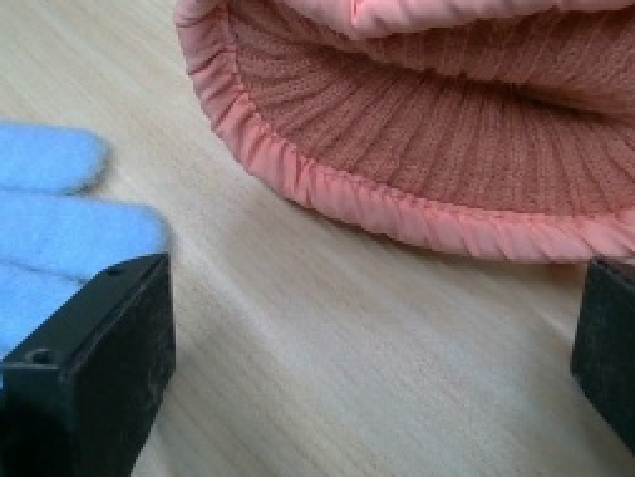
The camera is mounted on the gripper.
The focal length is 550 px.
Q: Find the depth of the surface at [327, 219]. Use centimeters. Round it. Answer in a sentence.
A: Its depth is about 12 centimetres.
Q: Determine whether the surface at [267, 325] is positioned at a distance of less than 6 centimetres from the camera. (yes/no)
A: No
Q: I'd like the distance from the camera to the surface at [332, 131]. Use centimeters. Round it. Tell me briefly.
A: 10 centimetres or so.
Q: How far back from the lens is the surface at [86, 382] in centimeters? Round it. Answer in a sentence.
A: I'd estimate 6 centimetres.
